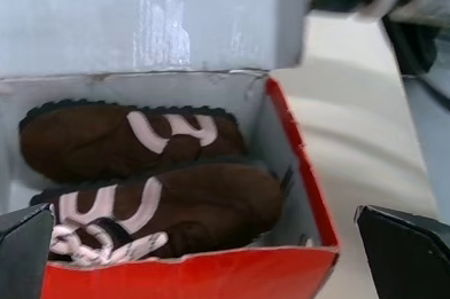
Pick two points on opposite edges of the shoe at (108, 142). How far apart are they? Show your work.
Actual span ≈ 14.9 cm
Opposite edges: (20, 142), (243, 142)
Span in pixels = 243 - 20 = 223 px
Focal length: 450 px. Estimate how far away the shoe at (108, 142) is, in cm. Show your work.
Depth = focal length * actual span / span in pixels = 450 * 14.9 / 223 = 30.1 cm
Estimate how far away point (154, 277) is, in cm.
22.6
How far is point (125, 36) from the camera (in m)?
0.28
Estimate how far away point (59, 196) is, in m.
0.27
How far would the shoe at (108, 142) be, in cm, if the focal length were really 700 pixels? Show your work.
Depth = focal length * actual span / span in pixels = 700 * 14.9 / 223 = 46.8 cm
